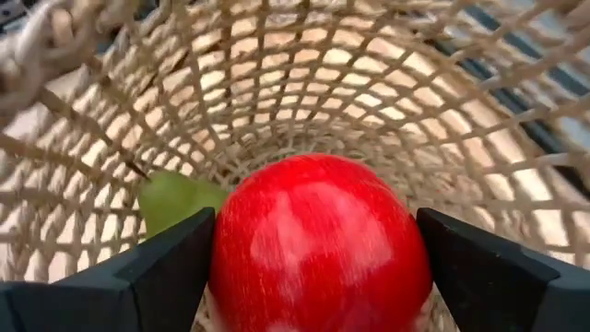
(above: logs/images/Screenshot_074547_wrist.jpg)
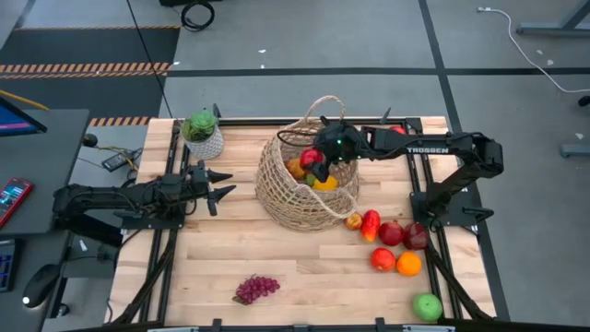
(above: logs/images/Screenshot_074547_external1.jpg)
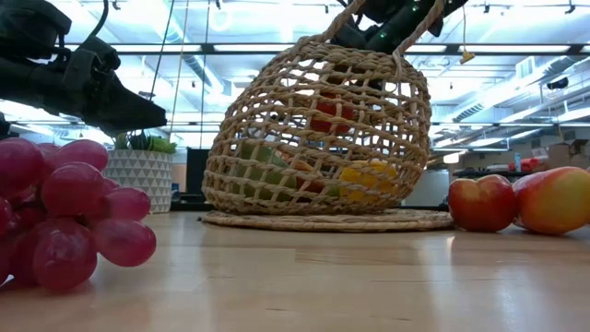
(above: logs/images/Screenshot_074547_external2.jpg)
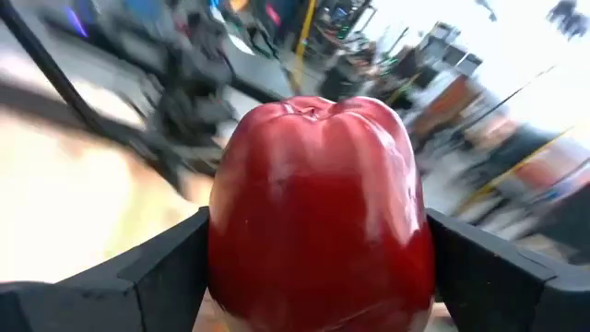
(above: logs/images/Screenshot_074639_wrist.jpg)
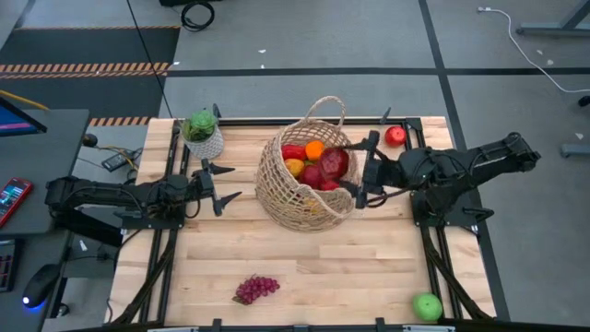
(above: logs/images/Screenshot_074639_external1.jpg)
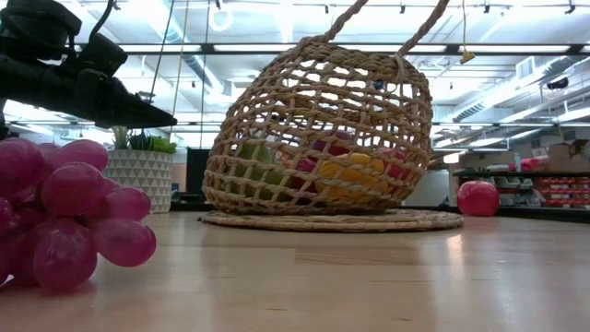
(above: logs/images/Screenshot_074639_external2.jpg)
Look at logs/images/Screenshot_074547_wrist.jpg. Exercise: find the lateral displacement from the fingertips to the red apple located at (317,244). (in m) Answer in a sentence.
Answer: The side offset from the fingertips to the red apple located at (317,244) works out to 0.004 m to the left.
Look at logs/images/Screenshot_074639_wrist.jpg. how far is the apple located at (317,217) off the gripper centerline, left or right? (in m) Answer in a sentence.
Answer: The sideways correction needed to align the end effector with the apple located at (317,217) is 0.004 m to the left.
